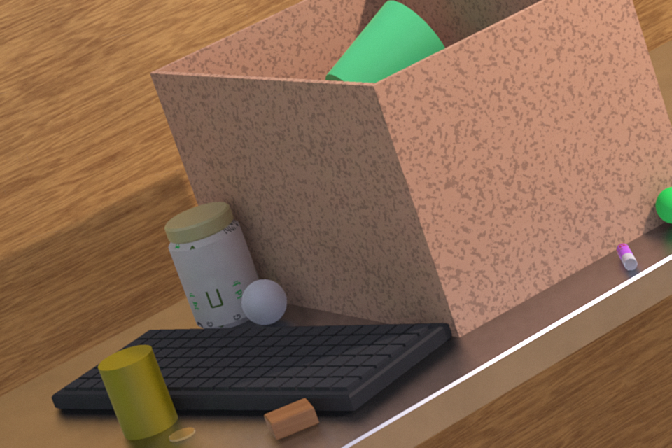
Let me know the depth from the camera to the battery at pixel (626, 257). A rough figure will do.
2.2 m
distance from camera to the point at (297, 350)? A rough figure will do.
2.2 m
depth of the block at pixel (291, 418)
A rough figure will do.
2.1 m
